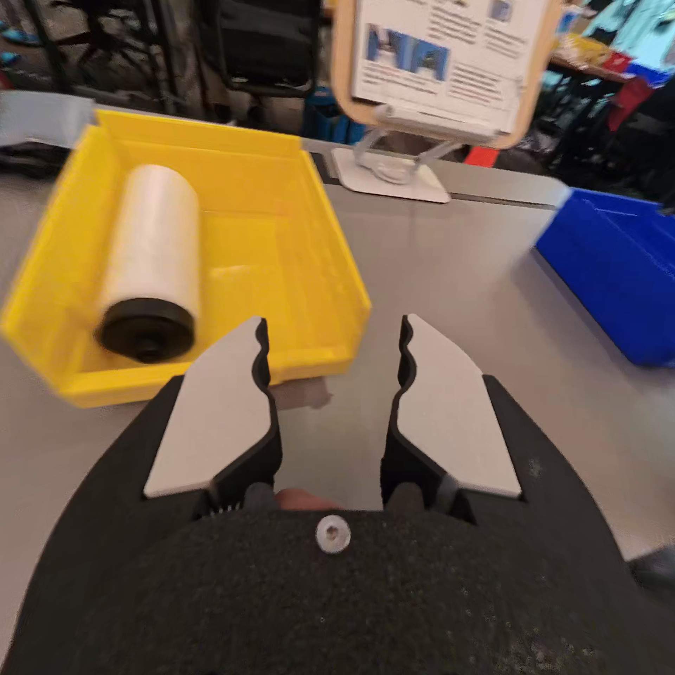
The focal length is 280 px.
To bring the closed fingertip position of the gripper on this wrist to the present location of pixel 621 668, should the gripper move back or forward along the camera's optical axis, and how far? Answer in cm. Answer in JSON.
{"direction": "back", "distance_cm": 10.5}

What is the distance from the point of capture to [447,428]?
7.2cm

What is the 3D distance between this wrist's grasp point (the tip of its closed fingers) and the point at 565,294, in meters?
0.499

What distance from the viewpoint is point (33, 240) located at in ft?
1.000

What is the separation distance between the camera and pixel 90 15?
1.829m

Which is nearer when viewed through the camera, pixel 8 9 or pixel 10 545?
pixel 10 545

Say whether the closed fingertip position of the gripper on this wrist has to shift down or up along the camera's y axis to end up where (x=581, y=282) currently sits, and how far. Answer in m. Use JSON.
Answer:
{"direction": "up", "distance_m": 0.080}

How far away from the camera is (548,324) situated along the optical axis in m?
0.410

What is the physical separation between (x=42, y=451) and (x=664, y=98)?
341.4 centimetres

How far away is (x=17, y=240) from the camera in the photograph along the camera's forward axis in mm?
301

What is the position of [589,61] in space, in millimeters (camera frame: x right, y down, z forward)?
(2003, -2193, 2251)

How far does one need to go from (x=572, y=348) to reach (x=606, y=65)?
3.445 meters

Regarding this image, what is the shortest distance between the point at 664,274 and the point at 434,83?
397 millimetres

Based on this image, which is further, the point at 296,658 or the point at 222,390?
the point at 222,390

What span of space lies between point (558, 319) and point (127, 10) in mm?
3096

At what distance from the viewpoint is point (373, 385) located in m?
0.292

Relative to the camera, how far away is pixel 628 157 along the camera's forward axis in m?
2.227

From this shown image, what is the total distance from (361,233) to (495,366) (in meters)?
0.269

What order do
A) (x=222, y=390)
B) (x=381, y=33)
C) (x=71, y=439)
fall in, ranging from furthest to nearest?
(x=381, y=33), (x=71, y=439), (x=222, y=390)

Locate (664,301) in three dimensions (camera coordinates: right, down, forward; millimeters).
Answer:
(412, -46, 356)

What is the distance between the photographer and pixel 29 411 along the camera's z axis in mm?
216

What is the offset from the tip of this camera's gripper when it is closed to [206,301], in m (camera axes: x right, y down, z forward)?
(-0.140, -0.029, 0.161)

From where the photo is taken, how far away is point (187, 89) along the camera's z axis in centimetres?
214.0

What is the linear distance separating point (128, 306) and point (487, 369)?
14.16 inches

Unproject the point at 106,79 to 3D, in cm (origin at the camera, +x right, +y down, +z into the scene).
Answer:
(-160.4, -179.2, 196.8)

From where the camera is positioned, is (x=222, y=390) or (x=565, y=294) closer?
(x=222, y=390)

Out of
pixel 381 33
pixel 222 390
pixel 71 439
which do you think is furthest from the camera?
pixel 381 33
